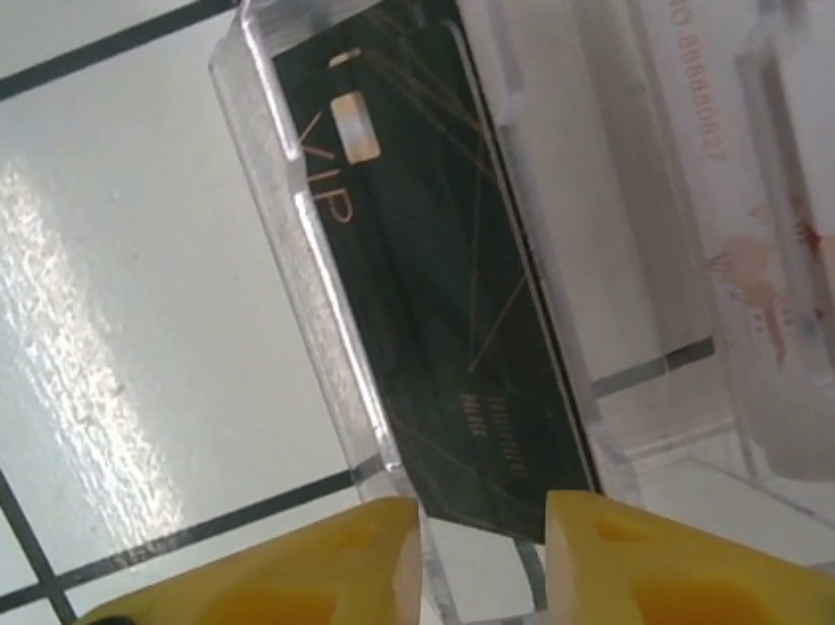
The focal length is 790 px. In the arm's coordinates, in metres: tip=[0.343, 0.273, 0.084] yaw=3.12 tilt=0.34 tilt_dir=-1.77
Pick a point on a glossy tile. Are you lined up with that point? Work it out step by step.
Glossy tile: at (40, 284)
Going straight down, the gripper lands at: (467, 427)
Offset right in the picture ≈ -0.085 m
Offset up in the picture ≈ 0.020 m
Picture right, in the arm's axes = (cos(yaw), sin(yaw)) = (cos(3.12), sin(3.12)) = (-1.000, 0.022)
Picture up, in the arm's axes = (-sin(yaw), cos(yaw)) = (-0.022, -1.000)
Move = offset right * picture right + offset up * picture up = -0.085 * (-1.000, 0.022) + 0.020 * (-0.022, -1.000) = (0.085, -0.022) m
Target = tip + move = (0.343, 0.273) + (0.085, -0.022) = (0.428, 0.251) m
Distance to move = sqrt(0.085^2 + (-0.022)^2) = 0.088 m
Lined up (within 0.02 m)? 0.088 >= 0.02, so no
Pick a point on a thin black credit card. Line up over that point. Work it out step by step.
Thin black credit card: at (429, 298)
Going straight down, the gripper lands at: (467, 427)
Offset right in the picture ≈ -0.006 m
Offset up in the picture ≈ 0.022 m
Picture right, in the arm's axes = (cos(yaw), sin(yaw)) = (cos(3.12), sin(3.12)) = (-1.000, 0.022)
Picture up, in the arm's axes = (-sin(yaw), cos(yaw)) = (-0.022, -1.000)
Move = offset right * picture right + offset up * picture up = -0.006 * (-1.000, 0.022) + 0.022 * (-0.022, -1.000) = (0.006, -0.022) m
Target = tip + move = (0.343, 0.273) + (0.006, -0.022) = (0.349, 0.251) m
Distance to move = sqrt(0.006^2 + (-0.022)^2) = 0.023 m
Lined up already (within 0.02 m)? 0.023 >= 0.02, so no
